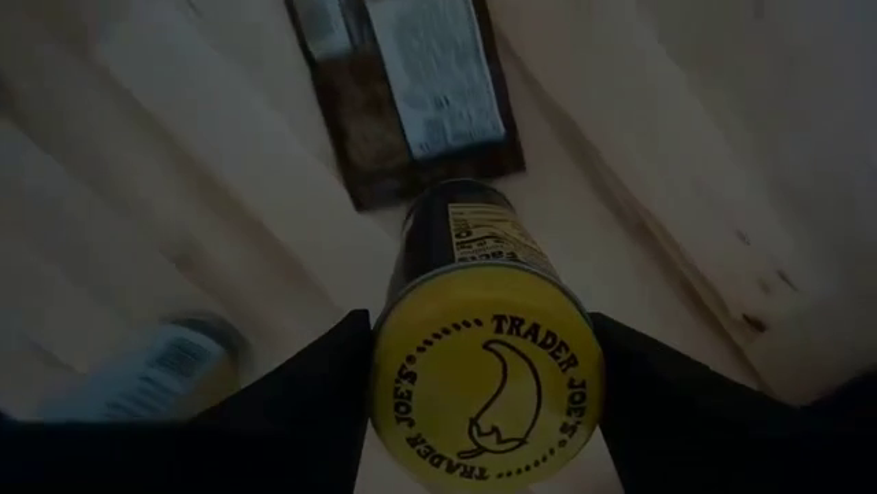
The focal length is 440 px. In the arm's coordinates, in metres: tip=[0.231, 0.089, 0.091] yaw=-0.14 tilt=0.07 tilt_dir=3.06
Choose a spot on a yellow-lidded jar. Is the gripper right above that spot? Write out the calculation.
Yellow-lidded jar: pixel (480, 378)
Where the gripper would land: (483, 324)
Gap right in the image ≈ -0.001 m
Gap up in the image ≈ 0.003 m
Image right, in the arm's axes = (cos(yaw), sin(yaw)) = (cos(-0.14), sin(-0.14)) = (0.990, -0.140)
Image up, in the arm's axes = (-sin(yaw), cos(yaw)) = (0.140, 0.990)
Move = gap right × image right + gap up × image up = -0.001 × (0.990, -0.140) + 0.003 × (0.140, 0.990) = (-0.001, 0.003) m
Target = tip + move = (0.231, 0.089) + (-0.001, 0.003) = (0.230, 0.092) m
Distance to move = √((-0.001)² + 0.003²) = 0.003 m
Lined up (within 0.02 m)? 0.003 < 0.02, so yes
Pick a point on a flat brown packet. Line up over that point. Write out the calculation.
Flat brown packet: pixel (413, 96)
Where the gripper would land: (483, 324)
Gap right in the image ≈ -0.028 m
Gap up in the image ≈ 0.051 m
Image right, in the arm's axes = (cos(yaw), sin(yaw)) = (cos(-0.14), sin(-0.14)) = (0.990, -0.140)
Image up, in the arm's axes = (-sin(yaw), cos(yaw)) = (0.140, 0.990)
Move = gap right × image right + gap up × image up = -0.028 × (0.990, -0.140) + 0.051 × (0.140, 0.990) = (-0.021, 0.054) m
Target = tip + move = (0.231, 0.089) + (-0.021, 0.054) = (0.210, 0.143) m
Distance to move = √((-0.021)² + 0.054²) = 0.058 m
Lined up to begin with (within 0.02 m)? 0.058 ≥ 0.02, so no
